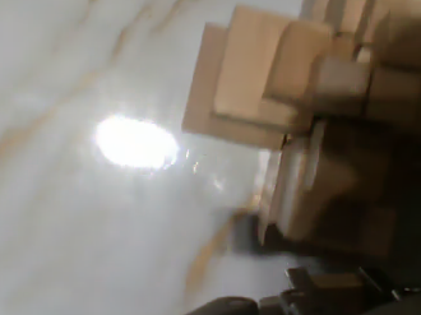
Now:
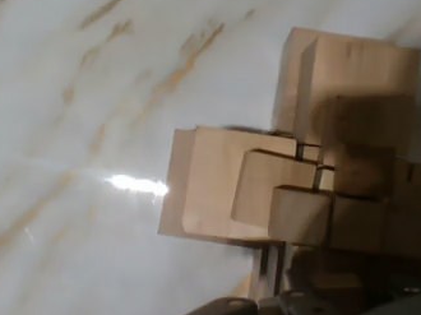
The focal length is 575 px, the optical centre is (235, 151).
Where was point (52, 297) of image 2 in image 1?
[67, 194]
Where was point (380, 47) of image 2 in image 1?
out of view
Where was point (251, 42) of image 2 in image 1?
out of view
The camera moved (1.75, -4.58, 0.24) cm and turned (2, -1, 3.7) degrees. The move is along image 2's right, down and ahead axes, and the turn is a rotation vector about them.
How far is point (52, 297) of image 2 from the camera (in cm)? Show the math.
In image 1: (67, 194)
Lens distortion: small
Corrected for the turn = (67, 194) rotated by (-2, 1, -3.7) degrees = (81, 224)
Disparity in y = 224 - 297 = -73 px
Pixels from centre = 224 - 151 = 73 px
Depth = (focal length * move down - pixels from centre * move ahead) / disparity = (575 * (-4.58) - 73 * 0.24) / (-73) = (-2633.5 - 17.52) / (-73) = -2651.02 / (-73) = 36.3 cm
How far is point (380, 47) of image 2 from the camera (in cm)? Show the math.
In image 1: out of view, so can't triangulate
Depth by eye ~ 26.9 cm
